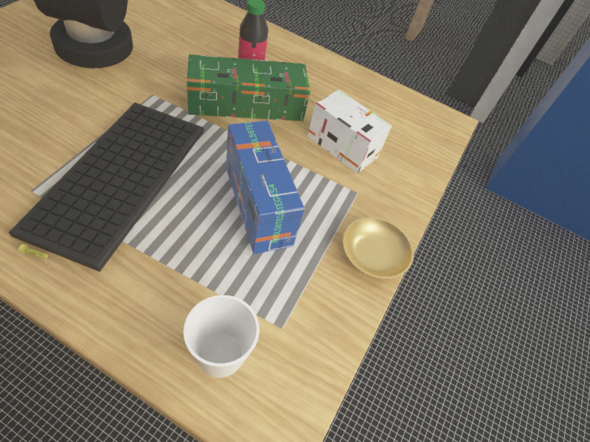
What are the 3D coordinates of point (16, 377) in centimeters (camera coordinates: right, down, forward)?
(-73.2, 41.2, 113.5)

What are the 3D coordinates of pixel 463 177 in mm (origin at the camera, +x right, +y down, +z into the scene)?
(730, -187, 1867)

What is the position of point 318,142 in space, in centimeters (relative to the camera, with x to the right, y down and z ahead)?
(4.3, -14.0, 76.7)

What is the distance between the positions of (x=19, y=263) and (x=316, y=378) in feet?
1.327

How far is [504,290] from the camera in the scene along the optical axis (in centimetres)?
154.9

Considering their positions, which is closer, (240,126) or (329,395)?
(329,395)

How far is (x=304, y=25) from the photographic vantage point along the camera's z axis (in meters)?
2.396

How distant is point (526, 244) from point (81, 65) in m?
1.631

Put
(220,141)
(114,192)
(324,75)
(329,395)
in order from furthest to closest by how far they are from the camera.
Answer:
(324,75) > (220,141) > (114,192) > (329,395)

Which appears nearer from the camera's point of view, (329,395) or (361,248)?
(329,395)

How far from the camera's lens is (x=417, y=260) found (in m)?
1.567

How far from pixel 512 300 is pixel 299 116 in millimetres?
1164

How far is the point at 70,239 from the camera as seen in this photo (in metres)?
0.565

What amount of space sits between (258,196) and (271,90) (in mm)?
263

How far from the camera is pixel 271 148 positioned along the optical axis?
613 mm

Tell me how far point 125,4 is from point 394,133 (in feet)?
1.812

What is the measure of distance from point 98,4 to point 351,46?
185.7 cm

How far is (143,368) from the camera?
1.645ft

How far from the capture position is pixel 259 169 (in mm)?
586

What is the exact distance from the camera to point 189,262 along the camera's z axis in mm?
592

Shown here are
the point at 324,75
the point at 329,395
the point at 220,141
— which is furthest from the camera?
the point at 324,75

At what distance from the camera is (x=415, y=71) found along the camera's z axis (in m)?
2.299
